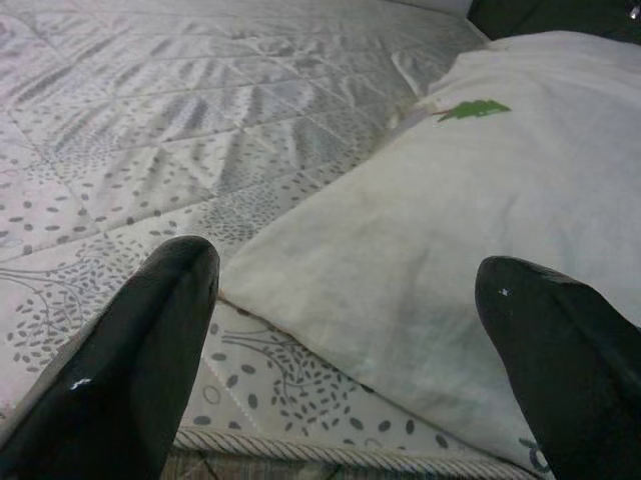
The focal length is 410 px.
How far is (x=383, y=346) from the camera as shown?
245 millimetres

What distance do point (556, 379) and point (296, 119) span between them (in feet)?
1.588

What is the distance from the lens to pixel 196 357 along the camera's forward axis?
8.9 cm

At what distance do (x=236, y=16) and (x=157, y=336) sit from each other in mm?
869

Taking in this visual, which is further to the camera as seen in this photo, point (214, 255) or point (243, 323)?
point (243, 323)

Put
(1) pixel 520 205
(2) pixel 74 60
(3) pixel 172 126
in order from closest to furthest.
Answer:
(1) pixel 520 205 < (3) pixel 172 126 < (2) pixel 74 60

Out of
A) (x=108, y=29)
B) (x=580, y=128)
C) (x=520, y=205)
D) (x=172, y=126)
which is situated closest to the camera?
(x=520, y=205)

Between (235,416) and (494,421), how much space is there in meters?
0.146

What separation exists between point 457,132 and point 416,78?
1.756 ft

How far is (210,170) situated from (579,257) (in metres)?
0.313

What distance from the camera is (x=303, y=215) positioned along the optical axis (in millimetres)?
281

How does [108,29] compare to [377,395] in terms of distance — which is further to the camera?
[108,29]

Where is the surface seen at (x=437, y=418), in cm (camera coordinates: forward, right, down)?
(24.5, 6.7, 10.7)

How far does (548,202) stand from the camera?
8.66 inches

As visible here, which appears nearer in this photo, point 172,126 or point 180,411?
point 180,411

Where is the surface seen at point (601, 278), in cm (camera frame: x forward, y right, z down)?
(19.6, 13.3, 1.8)

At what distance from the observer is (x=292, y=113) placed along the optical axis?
0.527 meters

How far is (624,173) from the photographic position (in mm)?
225

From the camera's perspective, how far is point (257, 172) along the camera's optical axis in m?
0.409

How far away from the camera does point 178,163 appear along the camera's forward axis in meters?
0.391

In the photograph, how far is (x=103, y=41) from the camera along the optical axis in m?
0.567

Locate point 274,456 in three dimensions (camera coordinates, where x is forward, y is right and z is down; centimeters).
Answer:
(21.6, -2.6, 11.5)

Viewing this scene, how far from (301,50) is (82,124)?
1.450ft
